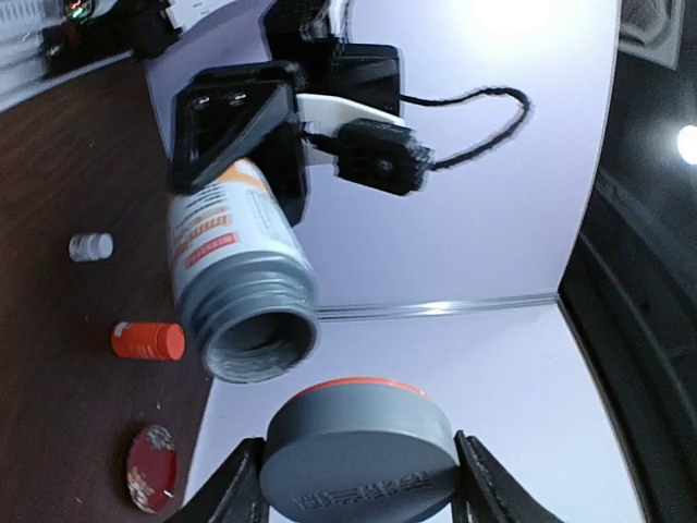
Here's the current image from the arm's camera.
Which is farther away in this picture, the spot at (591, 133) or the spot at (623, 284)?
The spot at (623, 284).
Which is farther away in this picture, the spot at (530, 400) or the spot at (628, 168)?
The spot at (628, 168).
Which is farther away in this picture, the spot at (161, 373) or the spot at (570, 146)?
The spot at (570, 146).
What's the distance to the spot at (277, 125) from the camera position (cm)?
18.6 cm.
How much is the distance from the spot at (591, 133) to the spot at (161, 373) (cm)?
101.4 cm.
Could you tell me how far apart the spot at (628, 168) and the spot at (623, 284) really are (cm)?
90.0 cm.
